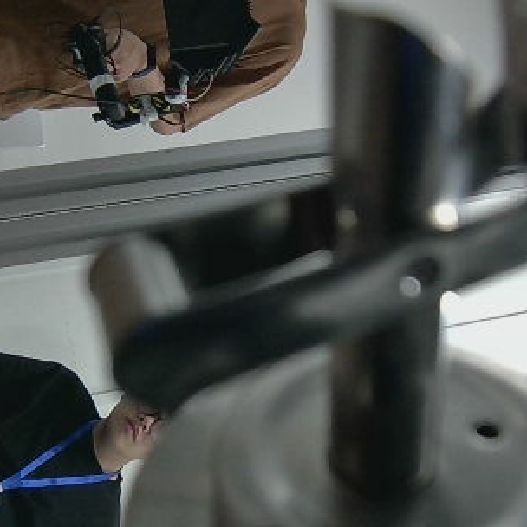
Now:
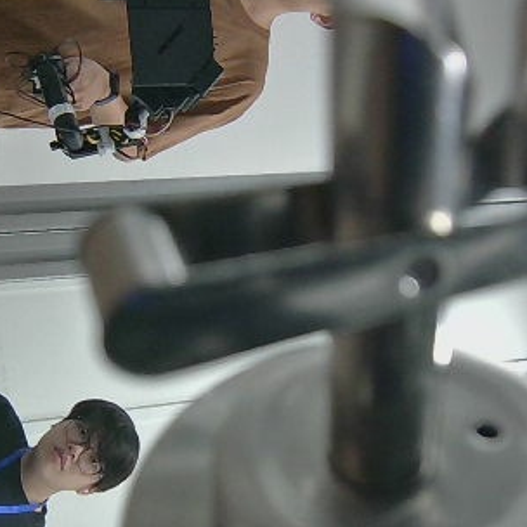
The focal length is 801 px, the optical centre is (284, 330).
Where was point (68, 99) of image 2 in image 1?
[108, 69]
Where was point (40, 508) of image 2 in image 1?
[116, 477]
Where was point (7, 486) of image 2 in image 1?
[81, 457]
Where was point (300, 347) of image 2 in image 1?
hidden
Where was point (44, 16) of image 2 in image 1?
out of view
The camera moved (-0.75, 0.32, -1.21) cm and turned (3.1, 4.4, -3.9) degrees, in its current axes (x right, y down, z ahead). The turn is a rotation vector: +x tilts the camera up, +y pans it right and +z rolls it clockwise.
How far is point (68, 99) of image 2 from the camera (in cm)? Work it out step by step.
Same point in image 1: (108, 69)
Lens distortion: small
With the camera's turn undone = (108, 69) rotated by (-3.1, -4.4, 3.9) degrees = (63, 98)
Shift in x = 63 − 68 = -5 px, too small to triangulate
Depth by eye ≈ 135.3 cm
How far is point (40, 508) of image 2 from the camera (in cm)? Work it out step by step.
Same point in image 1: (116, 477)
Lens distortion: small
With the camera's turn undone = (116, 477) rotated by (-3.1, -4.4, 3.9) degrees = (37, 511)
Shift in x = 37 − 40 = -3 px, too small to triangulate
Depth by eye ≈ 184.6 cm
